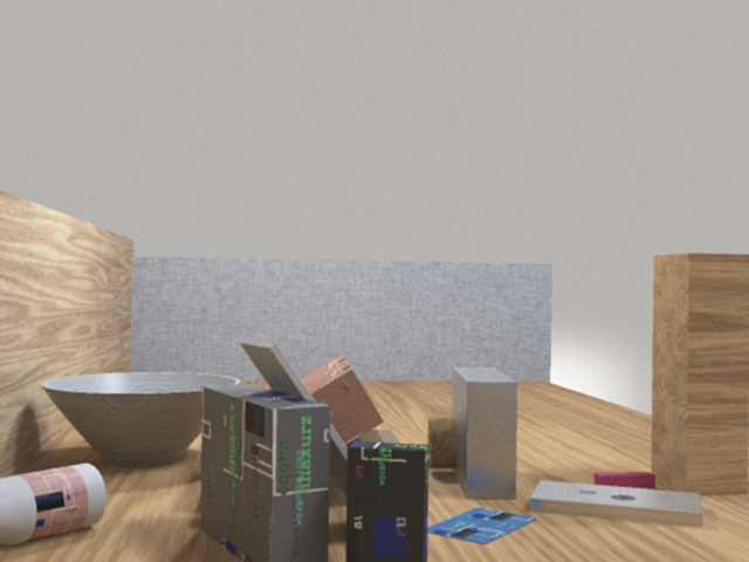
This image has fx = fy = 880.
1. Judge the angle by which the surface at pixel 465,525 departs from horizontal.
0°.
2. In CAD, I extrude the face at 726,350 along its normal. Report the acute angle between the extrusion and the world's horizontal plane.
0°.
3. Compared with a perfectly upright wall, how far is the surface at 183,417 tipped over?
37°.
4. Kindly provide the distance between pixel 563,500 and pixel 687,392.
16.0 centimeters.
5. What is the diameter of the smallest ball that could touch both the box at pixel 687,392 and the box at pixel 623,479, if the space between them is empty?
1.4 centimeters.
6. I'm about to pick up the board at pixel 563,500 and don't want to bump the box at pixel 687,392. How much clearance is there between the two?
3.6 centimeters.
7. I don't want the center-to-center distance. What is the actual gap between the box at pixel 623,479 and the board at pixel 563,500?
2.8 centimeters.
